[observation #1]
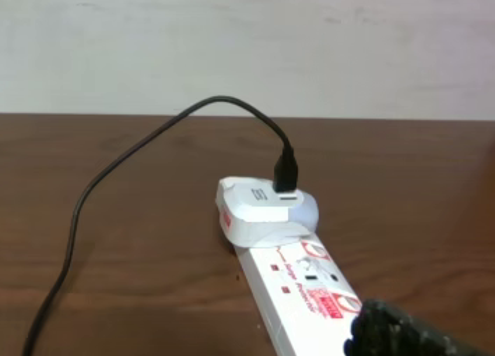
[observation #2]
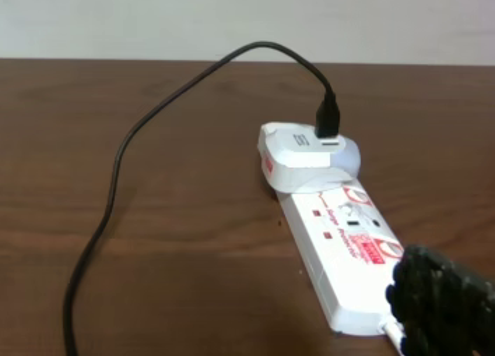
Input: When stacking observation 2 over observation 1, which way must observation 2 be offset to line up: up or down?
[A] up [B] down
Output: [B]
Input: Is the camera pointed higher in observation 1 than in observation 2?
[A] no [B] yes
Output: [B]
